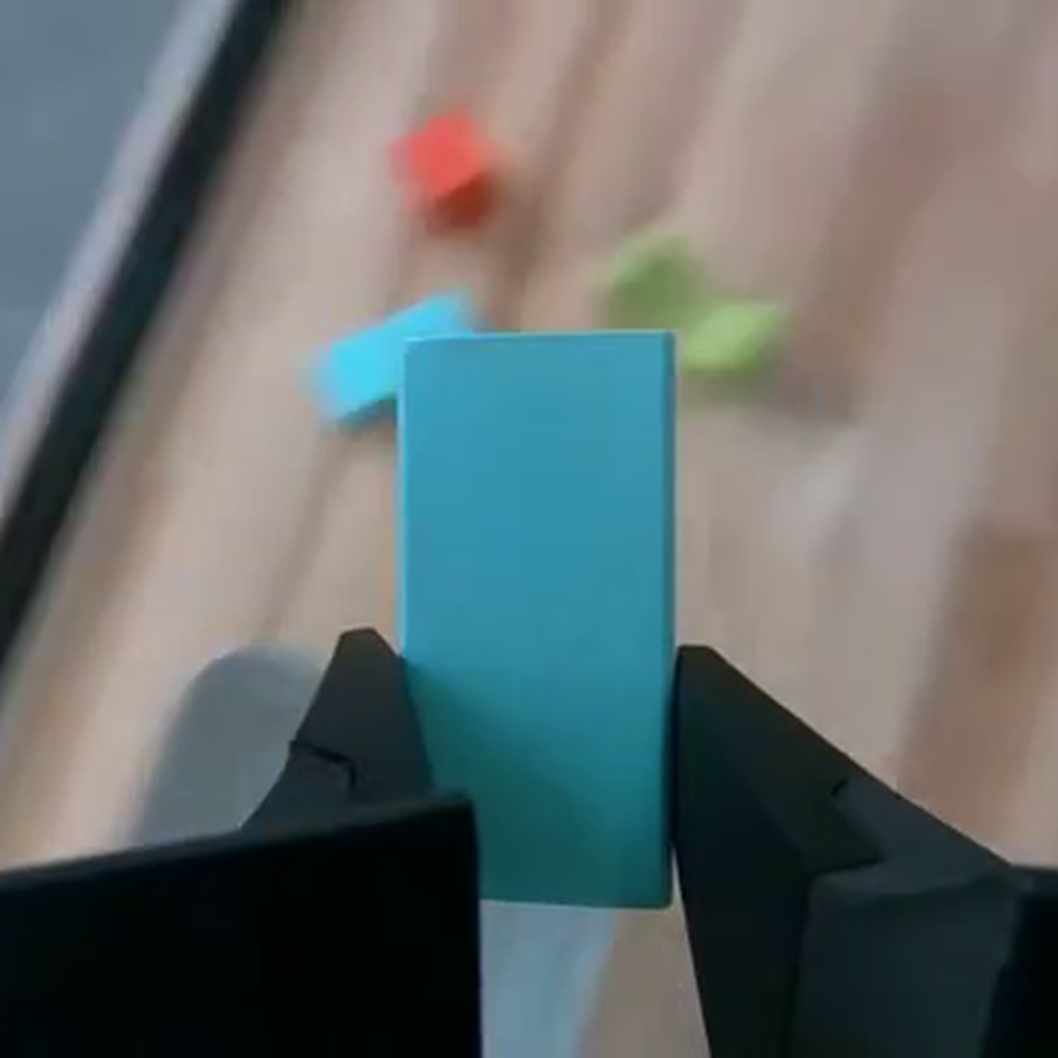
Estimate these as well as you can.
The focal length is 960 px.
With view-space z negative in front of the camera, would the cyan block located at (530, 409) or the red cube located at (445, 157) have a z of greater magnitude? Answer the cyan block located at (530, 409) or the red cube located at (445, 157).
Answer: The red cube
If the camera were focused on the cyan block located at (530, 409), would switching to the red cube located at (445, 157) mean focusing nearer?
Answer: No
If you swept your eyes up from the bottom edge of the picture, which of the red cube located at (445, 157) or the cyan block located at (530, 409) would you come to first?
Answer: The cyan block
